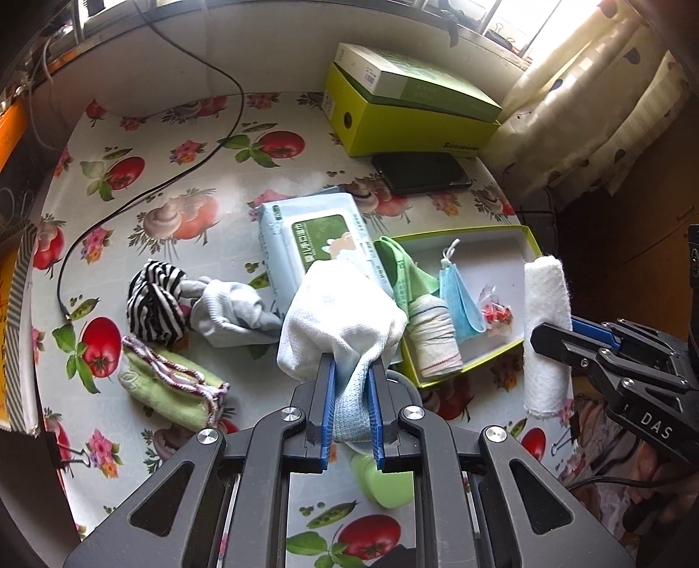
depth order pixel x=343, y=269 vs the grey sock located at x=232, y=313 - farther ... The grey sock located at x=232, y=313
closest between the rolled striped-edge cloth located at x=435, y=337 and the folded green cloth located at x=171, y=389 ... The folded green cloth
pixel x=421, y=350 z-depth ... 24.3 centimeters
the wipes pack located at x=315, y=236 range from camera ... 22.2 centimeters
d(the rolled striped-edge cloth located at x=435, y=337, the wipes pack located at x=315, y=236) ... 14.2 centimeters
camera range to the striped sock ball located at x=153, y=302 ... 18.3 centimeters
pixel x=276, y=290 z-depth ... 23.5 centimeters
